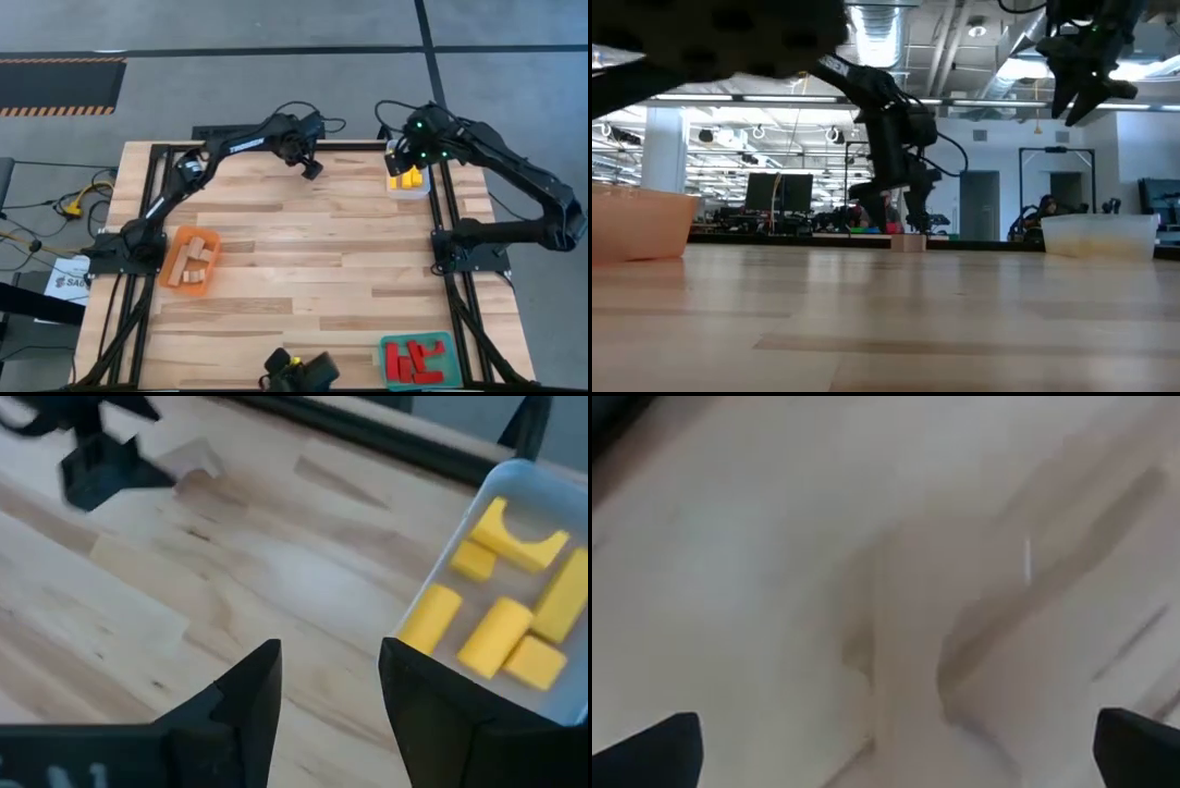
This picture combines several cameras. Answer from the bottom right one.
### How much further along its pointing direction must the tool tip go to reach the level of the light wood block at [906, 677]? A rough figure will do.
3 cm

